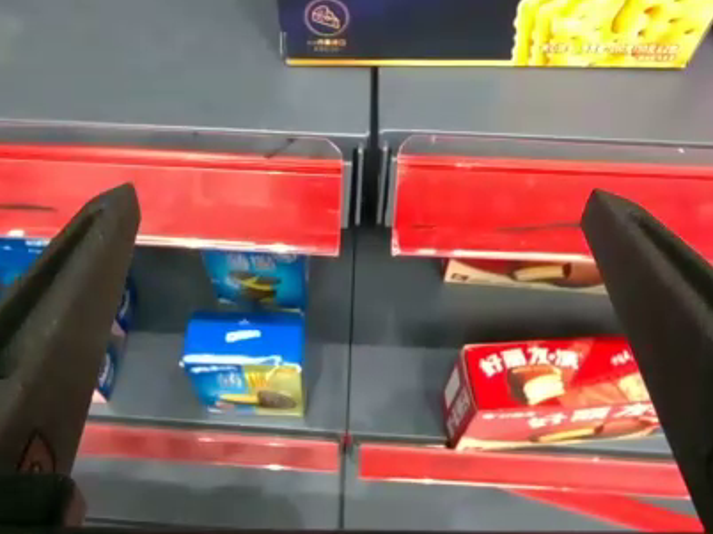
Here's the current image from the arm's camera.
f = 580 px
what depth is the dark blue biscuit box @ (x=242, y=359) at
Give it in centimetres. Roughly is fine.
47cm
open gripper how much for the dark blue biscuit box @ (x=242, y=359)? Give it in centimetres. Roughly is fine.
10cm
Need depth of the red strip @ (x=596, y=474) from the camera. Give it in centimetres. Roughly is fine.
53cm
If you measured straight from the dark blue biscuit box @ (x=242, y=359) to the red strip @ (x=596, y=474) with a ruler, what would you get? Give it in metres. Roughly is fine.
0.35m
